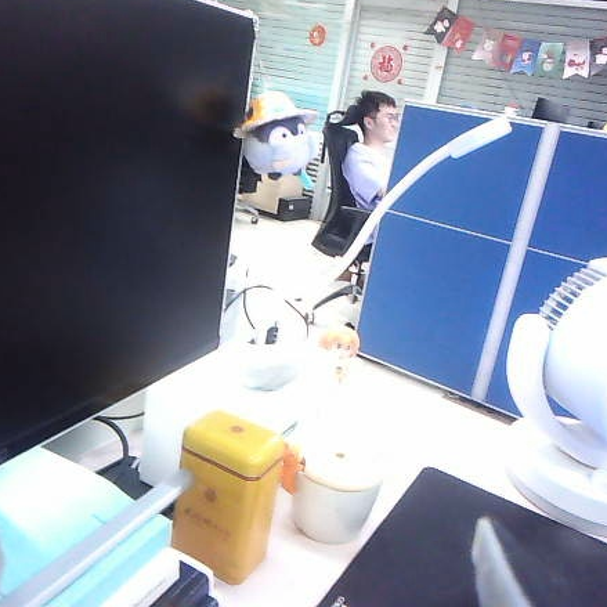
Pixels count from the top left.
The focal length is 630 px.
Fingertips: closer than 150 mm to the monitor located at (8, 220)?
No
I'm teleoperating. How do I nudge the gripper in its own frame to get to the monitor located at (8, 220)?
Left 162 mm, down 72 mm, forward 275 mm
